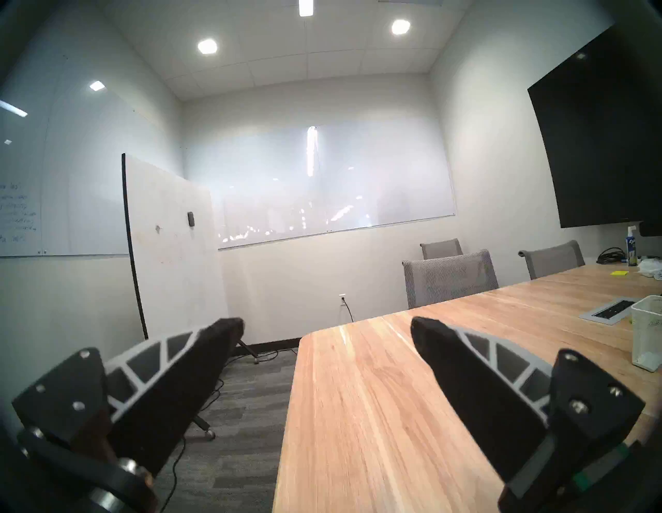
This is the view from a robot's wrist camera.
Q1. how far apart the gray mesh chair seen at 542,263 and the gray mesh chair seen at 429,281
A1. 60.3 cm

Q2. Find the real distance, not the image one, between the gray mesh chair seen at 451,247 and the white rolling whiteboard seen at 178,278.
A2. 264.3 cm

